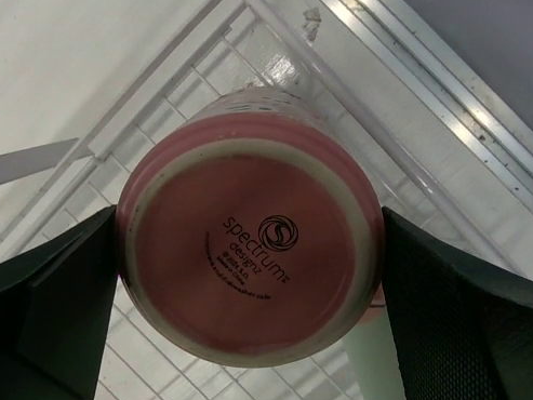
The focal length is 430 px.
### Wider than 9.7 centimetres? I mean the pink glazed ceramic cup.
no

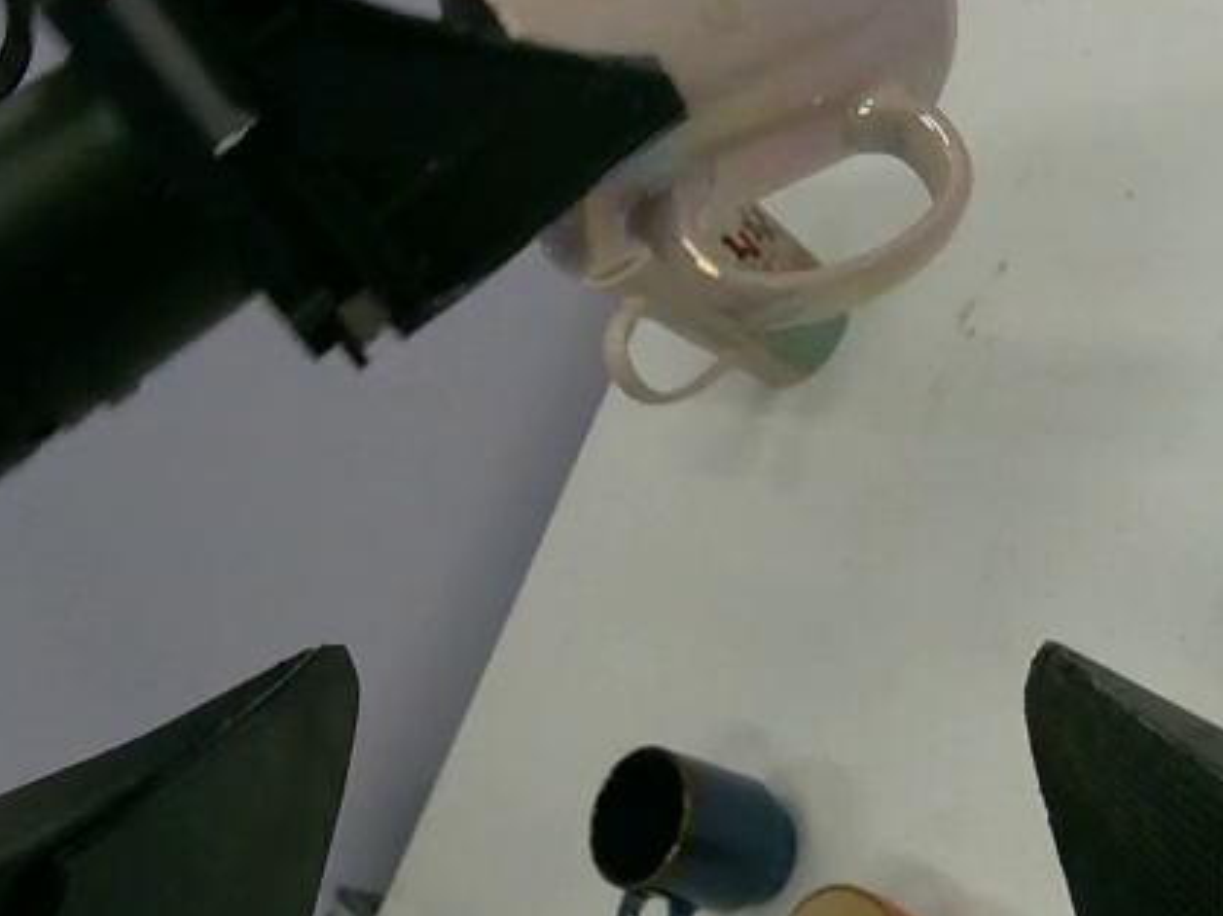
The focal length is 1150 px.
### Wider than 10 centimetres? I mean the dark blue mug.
no

